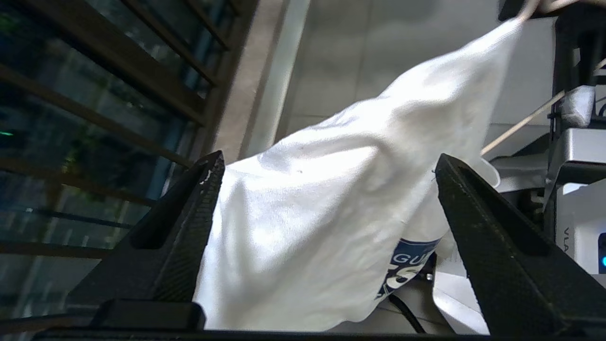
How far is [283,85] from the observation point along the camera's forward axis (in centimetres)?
115.1

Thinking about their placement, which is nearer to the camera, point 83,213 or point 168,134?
point 83,213

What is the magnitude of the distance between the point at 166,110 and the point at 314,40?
71.8cm

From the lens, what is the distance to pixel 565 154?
1.504 feet

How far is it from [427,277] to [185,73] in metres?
0.82

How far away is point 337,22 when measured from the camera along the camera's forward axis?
127.2 cm

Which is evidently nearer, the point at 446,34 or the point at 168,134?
the point at 168,134

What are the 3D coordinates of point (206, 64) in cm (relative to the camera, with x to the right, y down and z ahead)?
(-29.4, -32.9, 92.3)

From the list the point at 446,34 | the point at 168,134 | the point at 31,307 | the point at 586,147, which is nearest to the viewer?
the point at 586,147

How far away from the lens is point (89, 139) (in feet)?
2.09

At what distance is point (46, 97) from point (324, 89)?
34.29 inches

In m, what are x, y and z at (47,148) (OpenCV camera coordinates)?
(-0.478, -0.048, 0.568)

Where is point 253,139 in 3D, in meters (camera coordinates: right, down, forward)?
(-0.167, -0.115, 1.012)

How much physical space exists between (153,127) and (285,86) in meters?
0.53

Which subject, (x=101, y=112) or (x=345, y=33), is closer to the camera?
(x=101, y=112)

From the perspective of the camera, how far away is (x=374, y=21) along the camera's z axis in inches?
47.84

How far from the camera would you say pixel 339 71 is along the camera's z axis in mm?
1203

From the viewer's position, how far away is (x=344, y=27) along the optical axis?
4.107 ft

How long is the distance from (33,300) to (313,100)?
3.214ft

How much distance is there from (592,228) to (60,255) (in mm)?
868

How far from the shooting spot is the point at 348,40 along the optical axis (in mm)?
1231

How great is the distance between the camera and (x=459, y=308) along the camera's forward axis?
25.05 inches

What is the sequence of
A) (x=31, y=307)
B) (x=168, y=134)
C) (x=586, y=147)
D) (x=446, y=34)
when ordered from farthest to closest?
(x=446, y=34)
(x=168, y=134)
(x=31, y=307)
(x=586, y=147)
